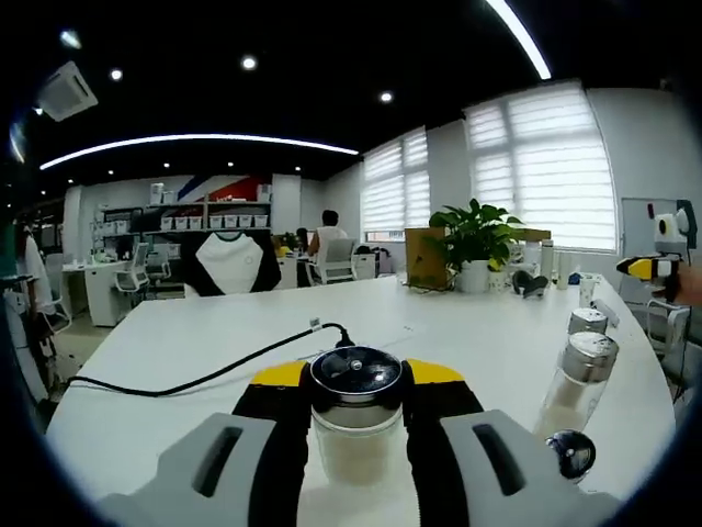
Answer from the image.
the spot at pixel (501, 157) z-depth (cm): 200
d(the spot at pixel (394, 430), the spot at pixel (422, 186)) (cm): 332
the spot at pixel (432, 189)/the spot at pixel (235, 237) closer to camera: spot at pixel (235, 237)
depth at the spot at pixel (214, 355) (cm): 33
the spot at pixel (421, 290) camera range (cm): 90
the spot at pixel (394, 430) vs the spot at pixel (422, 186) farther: spot at pixel (422, 186)
